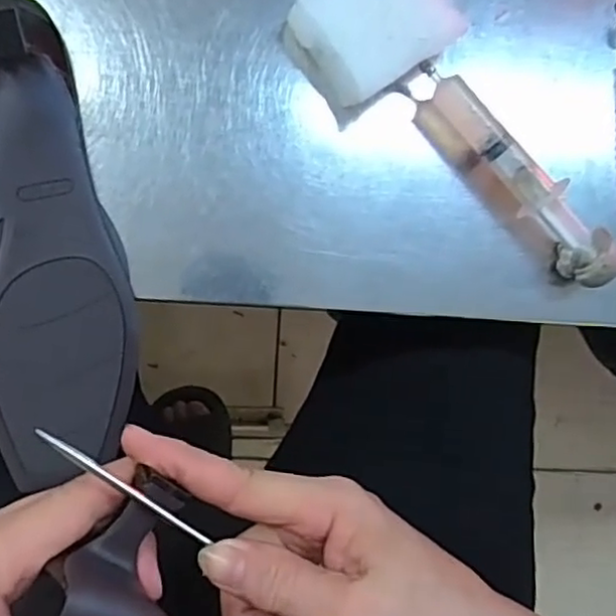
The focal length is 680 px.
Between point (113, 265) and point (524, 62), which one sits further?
point (524, 62)

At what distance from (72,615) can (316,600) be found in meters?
0.084

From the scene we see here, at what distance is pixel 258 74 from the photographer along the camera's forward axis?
36.1cm

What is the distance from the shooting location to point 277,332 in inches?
46.53

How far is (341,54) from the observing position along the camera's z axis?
343 millimetres

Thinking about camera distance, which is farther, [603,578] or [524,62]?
[603,578]

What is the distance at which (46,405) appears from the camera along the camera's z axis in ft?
1.106

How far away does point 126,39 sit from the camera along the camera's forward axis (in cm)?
35.2

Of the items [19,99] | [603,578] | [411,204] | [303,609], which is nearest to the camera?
[303,609]

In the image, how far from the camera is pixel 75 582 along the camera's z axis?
0.217 meters

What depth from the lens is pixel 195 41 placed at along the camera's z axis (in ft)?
1.177

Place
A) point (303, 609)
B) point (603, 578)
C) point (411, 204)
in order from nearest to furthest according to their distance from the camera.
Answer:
point (303, 609) → point (411, 204) → point (603, 578)

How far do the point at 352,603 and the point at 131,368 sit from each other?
0.173 metres

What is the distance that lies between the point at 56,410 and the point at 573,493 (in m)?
1.258

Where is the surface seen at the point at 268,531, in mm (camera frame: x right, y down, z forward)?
(-17, 93, 273)

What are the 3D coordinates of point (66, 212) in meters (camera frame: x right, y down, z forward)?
(-0.121, -0.046, 0.337)

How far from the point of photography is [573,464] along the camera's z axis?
4.369 feet

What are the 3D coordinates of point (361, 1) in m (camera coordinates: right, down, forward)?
(0.025, -0.147, 0.345)

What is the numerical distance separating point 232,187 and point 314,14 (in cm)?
9.1

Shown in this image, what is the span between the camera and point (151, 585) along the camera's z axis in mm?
249

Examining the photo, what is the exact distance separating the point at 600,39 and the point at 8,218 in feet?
1.084

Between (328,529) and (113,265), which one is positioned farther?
(113,265)

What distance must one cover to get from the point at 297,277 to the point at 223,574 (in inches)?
6.63
